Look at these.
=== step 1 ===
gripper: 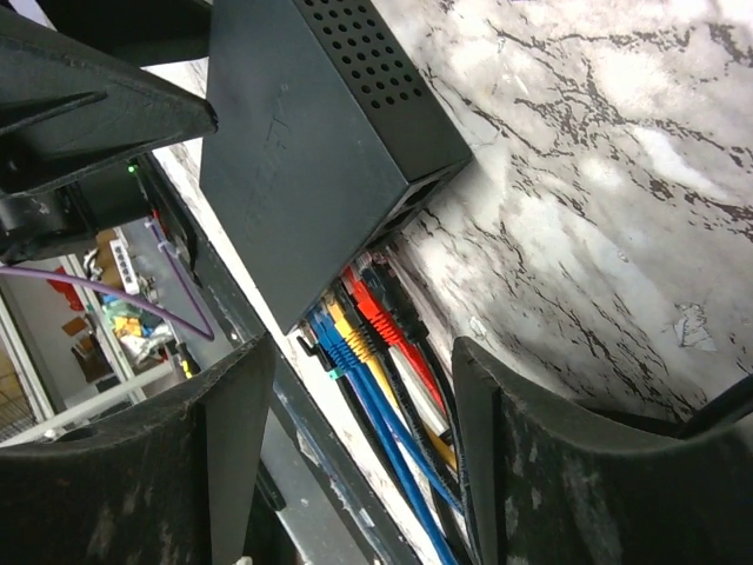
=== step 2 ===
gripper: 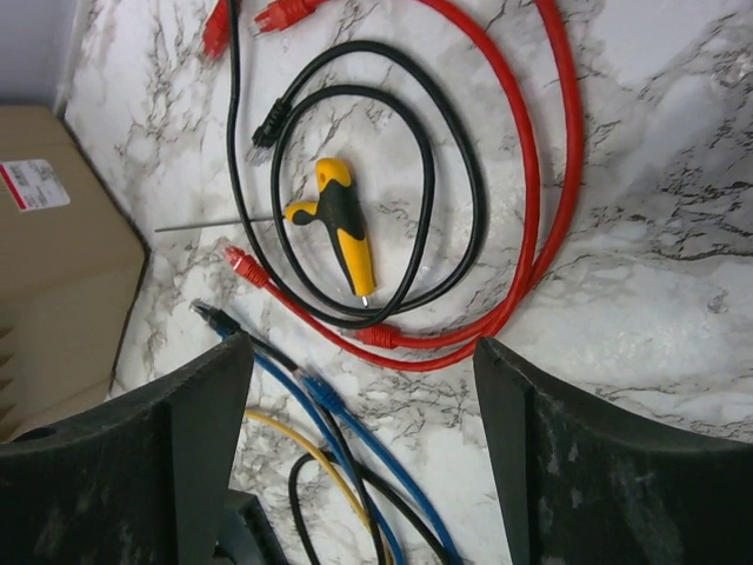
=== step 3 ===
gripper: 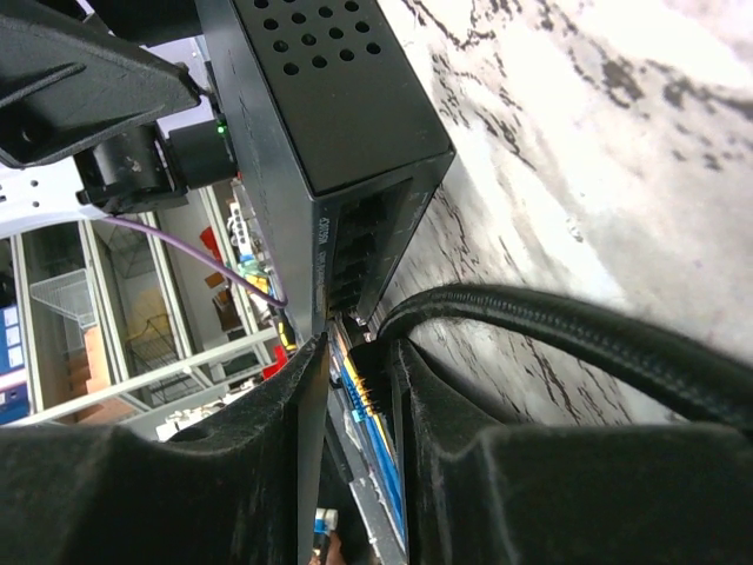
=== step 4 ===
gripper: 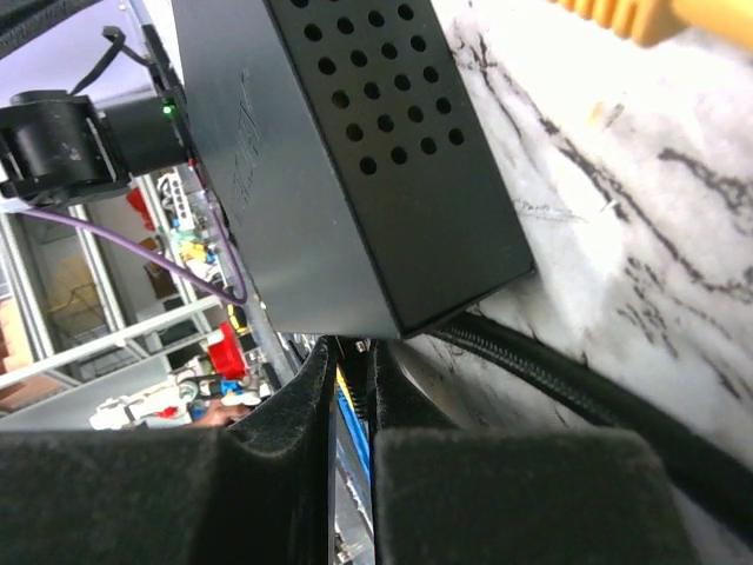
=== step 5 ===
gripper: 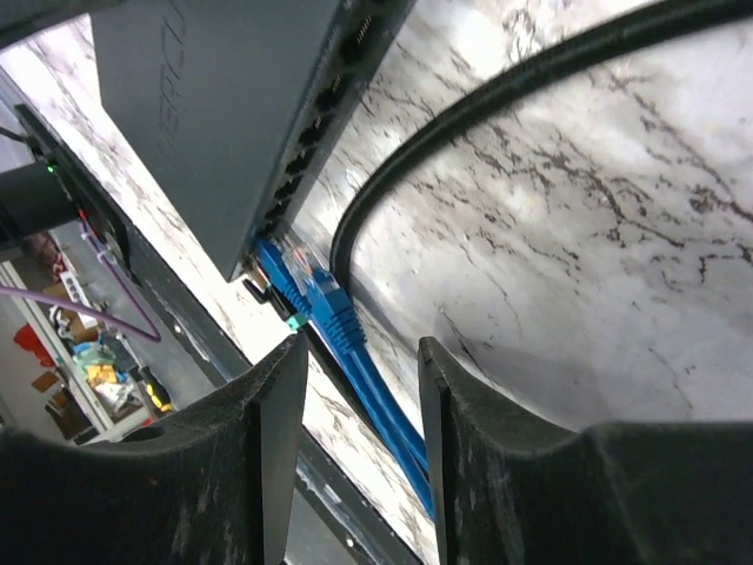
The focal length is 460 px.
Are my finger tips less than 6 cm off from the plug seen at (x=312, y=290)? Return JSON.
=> {"answer": true}
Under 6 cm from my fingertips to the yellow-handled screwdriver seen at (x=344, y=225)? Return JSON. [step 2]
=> {"answer": false}
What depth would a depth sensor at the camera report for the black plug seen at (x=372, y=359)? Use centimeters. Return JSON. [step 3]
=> {"answer_cm": 14.8}
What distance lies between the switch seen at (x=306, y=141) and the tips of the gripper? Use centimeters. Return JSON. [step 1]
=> {"answer_cm": 6.8}
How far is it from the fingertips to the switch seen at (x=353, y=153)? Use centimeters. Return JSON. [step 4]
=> {"answer_cm": 9.3}
